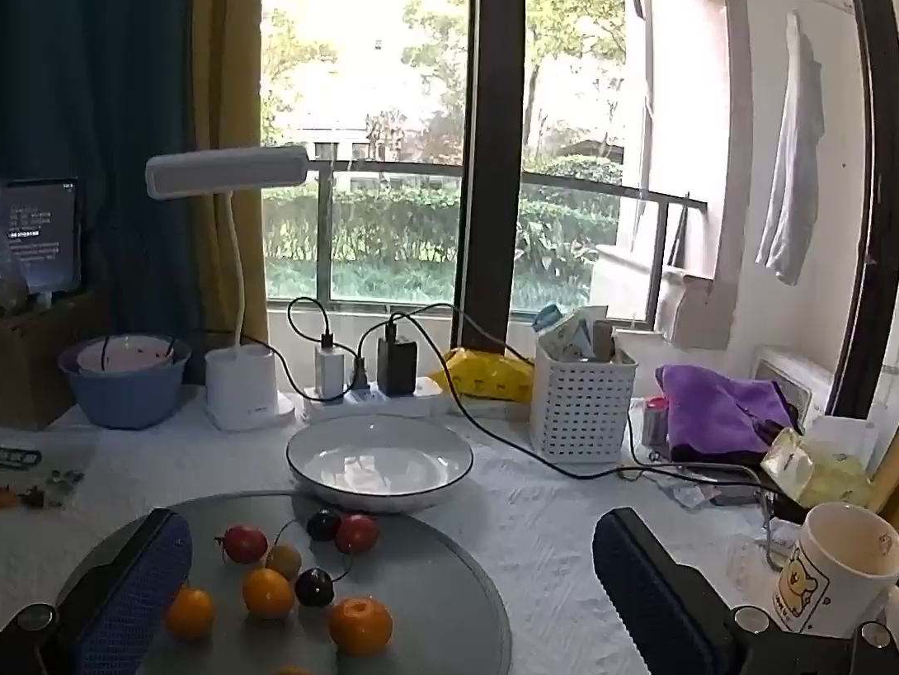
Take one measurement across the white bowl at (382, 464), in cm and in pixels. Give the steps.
Physical size ≈ 17.1 cm
Edge pixels: (287, 459), (469, 469)
Size in pixels = √((469 − 287)² + (469 − 459)²) = 182 px
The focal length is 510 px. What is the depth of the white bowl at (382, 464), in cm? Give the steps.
Depth = focal length × physical size ÷ size in pixels = 510 × 17.1 ÷ 182 = 47.9 cm
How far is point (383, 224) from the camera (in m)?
2.052
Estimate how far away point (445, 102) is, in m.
1.493
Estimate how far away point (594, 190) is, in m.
2.059
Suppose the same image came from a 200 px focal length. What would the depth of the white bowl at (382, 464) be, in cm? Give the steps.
Depth = focal length × physical size ÷ size in pixels = 200 × 17.1 ÷ 182 = 18.8 cm
